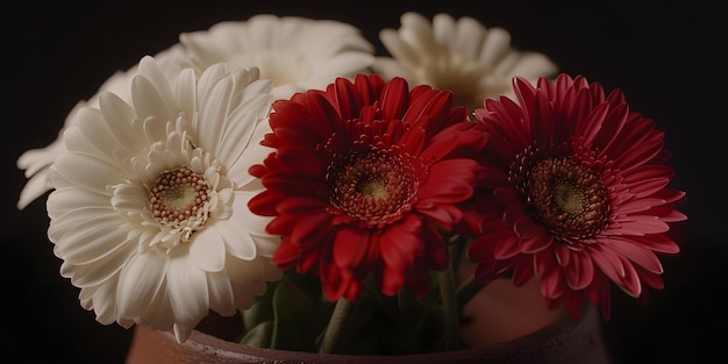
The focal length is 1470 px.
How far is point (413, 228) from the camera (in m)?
0.537
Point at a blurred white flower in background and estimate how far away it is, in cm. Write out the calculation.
Pixel: (458, 57)
Edges: (382, 41), (554, 73)
Span in pixels = √((554 − 382)² + (73 − 41)²) = 175 px
Physical span ≈ 8.5 cm
Depth = focal length × physical span / span in pixels = 1470 × 8.5 / 175 = 71.4 cm
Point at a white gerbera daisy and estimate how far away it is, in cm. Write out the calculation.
Pixel: (164, 199)
Edges: (136, 322), (194, 73)
Span in pixels = √((194 − 136)² + (322 − 73)²) = 256 px
Physical span ≈ 10.2 cm
Depth = focal length × physical span / span in pixels = 1470 × 10.2 / 256 = 58.6 cm
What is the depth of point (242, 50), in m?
0.694
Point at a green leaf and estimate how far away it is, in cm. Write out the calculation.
Pixel: (297, 318)
Edges: (287, 276), (302, 350)
Span in pixels = √((302 − 287)² + (350 − 276)²) = 76 px
Physical span ≈ 3.4 cm
Depth = focal length × physical span / span in pixels = 1470 × 3.4 / 76 = 65.8 cm
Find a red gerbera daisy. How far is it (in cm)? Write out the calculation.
Pixel: (573, 193)
Edges: (541, 79), (608, 316)
Span in pixels = √((608 − 541)² + (316 − 79)²) = 246 px
Physical span ≈ 9.7 cm
Depth = focal length × physical span / span in pixels = 1470 × 9.7 / 246 = 58.0 cm
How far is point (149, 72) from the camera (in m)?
0.594
